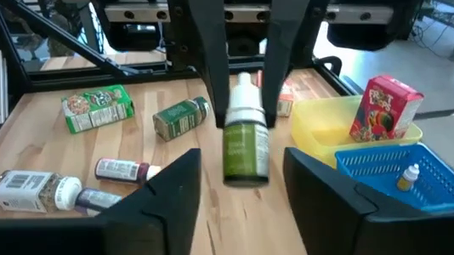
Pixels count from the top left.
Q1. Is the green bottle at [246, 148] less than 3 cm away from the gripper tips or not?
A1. yep

